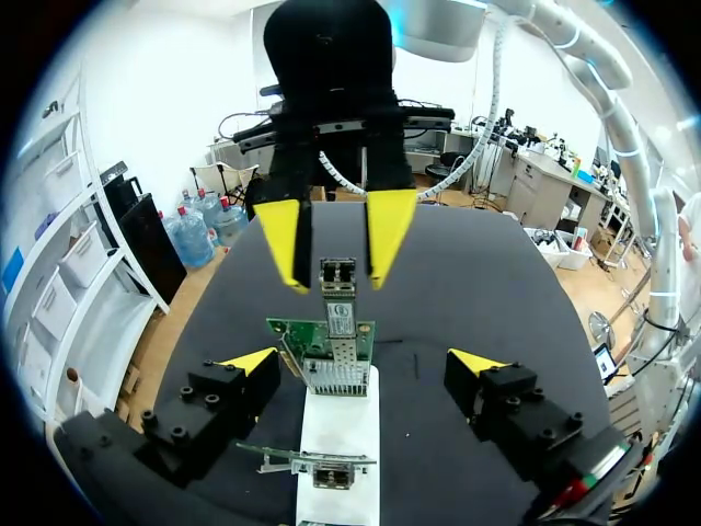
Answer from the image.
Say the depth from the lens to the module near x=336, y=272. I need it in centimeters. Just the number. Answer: 10.0
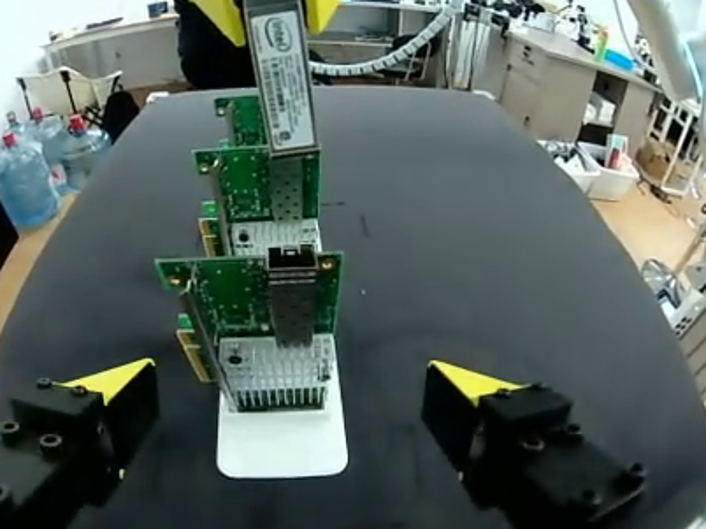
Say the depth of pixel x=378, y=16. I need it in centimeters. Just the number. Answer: 234.1
